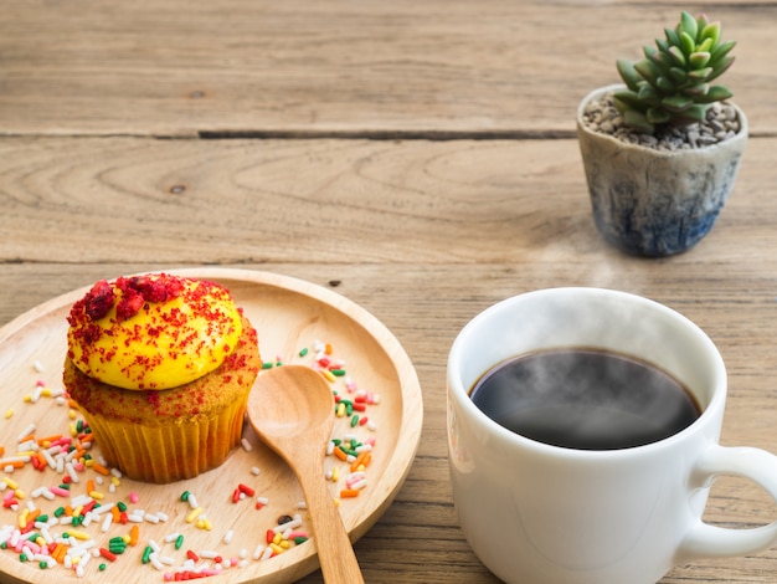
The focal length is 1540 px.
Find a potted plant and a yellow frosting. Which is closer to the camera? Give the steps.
Potted plant: pixel (664, 142), depth ≈ 63.8 cm
Yellow frosting: pixel (153, 331), depth ≈ 53.3 cm
Depths: 53.3 < 63.8
Closer: yellow frosting
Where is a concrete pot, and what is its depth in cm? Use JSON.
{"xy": [657, 188], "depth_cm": 64.1}
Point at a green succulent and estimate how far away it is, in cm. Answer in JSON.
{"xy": [675, 76], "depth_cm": 62.4}
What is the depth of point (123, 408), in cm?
53.6
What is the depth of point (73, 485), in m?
0.543
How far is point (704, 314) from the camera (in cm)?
62.7
